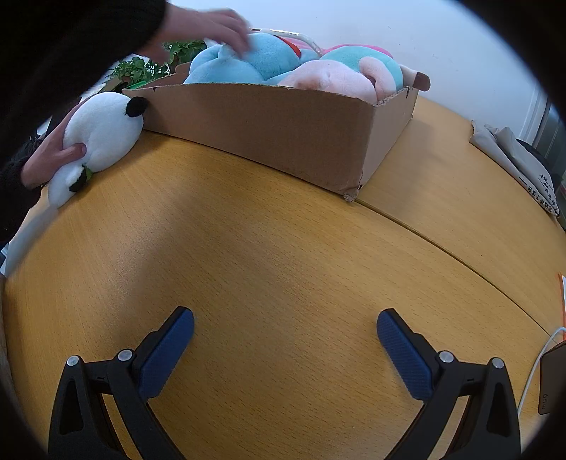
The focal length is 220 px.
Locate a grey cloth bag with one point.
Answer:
(516, 160)

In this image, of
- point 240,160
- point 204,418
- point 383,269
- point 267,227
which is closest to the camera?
point 204,418

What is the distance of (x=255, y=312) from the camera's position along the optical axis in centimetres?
11.9

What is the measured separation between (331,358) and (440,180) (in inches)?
9.13

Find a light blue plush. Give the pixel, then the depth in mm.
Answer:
[248,60], 198 mm

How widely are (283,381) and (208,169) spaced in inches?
7.73

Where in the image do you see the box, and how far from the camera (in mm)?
(283, 131), 154 mm

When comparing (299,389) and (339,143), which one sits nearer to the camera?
(299,389)

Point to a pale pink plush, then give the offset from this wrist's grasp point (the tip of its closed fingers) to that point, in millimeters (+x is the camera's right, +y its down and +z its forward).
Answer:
[333,80], offset (40, -174, 11)

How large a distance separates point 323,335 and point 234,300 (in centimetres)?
5.5

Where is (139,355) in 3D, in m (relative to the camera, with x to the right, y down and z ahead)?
(-0.056, 0.043, 0.063)

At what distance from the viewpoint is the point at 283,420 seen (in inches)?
3.27

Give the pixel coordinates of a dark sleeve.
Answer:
[53, 64]

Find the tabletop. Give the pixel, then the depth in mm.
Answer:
(283, 255), 142 mm

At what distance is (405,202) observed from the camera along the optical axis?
0.17 m

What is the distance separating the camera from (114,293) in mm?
122

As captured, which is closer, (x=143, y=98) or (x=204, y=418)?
(x=204, y=418)

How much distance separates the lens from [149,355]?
6.4 cm

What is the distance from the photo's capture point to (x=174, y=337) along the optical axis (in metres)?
0.09

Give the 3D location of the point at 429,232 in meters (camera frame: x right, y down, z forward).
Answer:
(0.123, -0.011, 0.154)

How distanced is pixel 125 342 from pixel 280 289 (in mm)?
109

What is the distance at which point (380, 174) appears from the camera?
7.80 inches

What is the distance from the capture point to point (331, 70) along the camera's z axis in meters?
0.14
